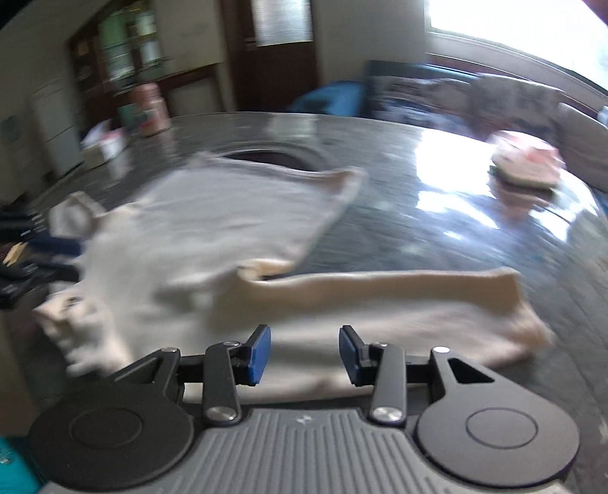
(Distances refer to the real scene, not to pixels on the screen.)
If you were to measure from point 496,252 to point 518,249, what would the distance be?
0.110ft

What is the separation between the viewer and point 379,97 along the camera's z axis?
1.469 m

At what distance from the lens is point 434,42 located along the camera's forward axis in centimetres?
163.0

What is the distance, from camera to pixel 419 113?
1.336 meters

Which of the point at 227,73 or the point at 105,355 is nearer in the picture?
the point at 105,355

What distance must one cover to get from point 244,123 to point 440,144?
420mm

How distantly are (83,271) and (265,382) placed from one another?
23.9 cm

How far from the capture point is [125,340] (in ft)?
0.612

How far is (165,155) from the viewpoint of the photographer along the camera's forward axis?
494mm

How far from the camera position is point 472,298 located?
0.632ft

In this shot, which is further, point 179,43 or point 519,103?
point 179,43

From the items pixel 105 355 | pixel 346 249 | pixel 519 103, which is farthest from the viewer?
pixel 519 103

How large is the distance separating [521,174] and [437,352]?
1.268ft

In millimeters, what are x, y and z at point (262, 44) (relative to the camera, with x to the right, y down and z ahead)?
(-370, -1949, 1940)

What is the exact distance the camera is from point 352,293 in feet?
0.667

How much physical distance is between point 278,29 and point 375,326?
2.647 m

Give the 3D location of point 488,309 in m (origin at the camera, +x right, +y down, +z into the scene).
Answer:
(0.146, 0.036, 0.187)

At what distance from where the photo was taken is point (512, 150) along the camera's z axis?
1.005ft

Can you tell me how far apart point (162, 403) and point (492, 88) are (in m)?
1.901

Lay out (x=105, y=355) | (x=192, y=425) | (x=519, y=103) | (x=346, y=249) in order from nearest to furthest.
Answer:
(x=192, y=425) < (x=105, y=355) < (x=346, y=249) < (x=519, y=103)

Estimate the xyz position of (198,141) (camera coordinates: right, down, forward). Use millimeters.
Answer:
(-218, -251, 517)

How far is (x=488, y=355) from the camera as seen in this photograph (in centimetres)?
15.8
